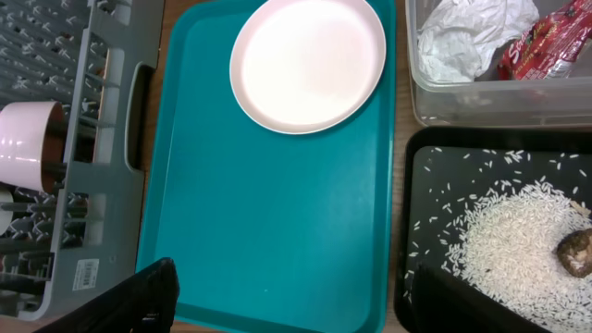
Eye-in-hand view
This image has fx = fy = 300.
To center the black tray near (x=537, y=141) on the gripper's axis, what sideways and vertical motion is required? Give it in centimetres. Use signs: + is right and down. 22.6, 2.4
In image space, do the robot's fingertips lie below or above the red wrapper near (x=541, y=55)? Below
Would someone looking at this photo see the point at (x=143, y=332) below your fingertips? Yes
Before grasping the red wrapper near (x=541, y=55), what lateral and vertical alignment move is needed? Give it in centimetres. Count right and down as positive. 23.2, -4.9
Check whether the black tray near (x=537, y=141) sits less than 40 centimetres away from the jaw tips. Yes
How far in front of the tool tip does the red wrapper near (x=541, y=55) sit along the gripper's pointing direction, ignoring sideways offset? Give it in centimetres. 22.8
